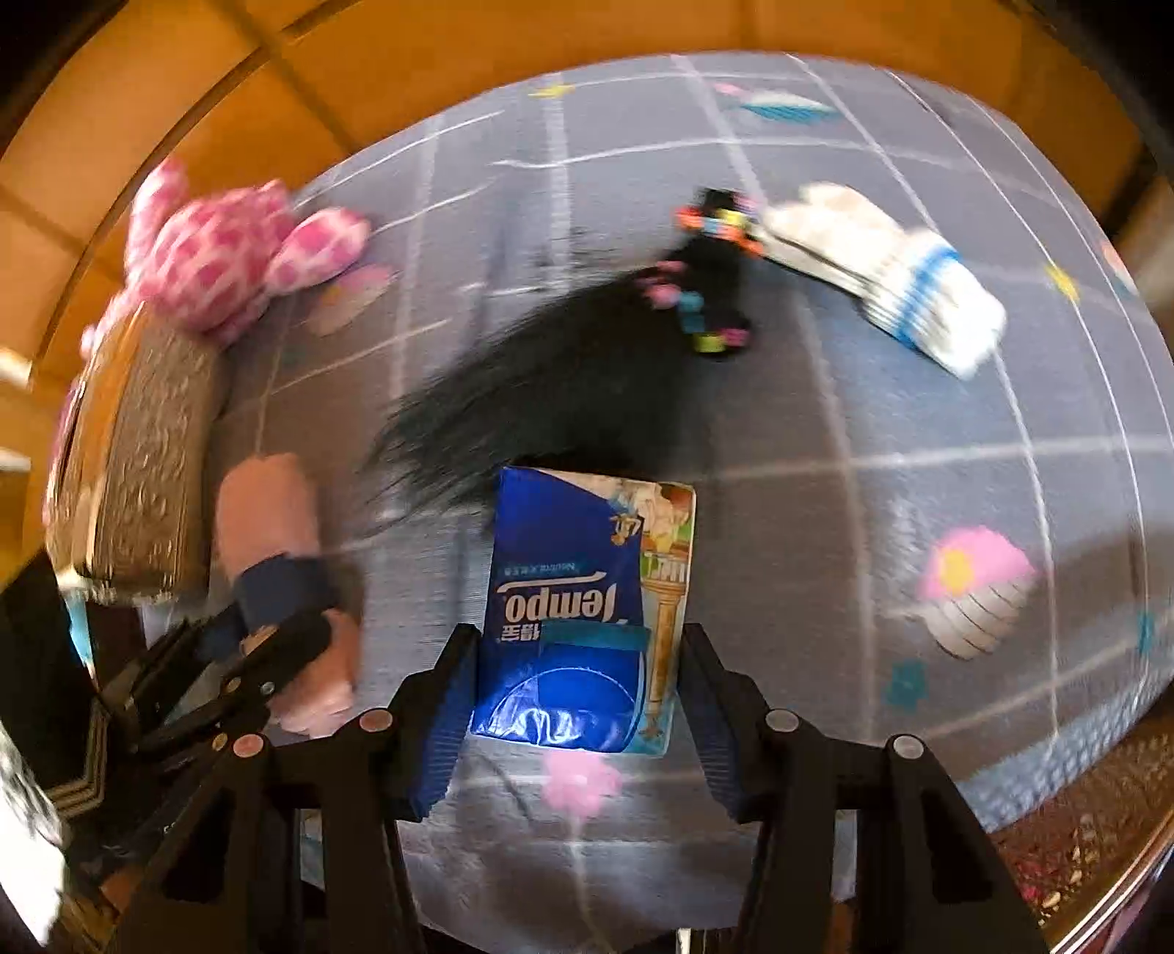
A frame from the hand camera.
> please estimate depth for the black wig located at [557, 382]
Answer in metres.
0.148
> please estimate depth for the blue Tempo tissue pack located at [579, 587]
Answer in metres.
0.110
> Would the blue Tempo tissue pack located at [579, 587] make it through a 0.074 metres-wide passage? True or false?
true
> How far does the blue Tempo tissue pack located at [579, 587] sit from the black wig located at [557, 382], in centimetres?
7.3
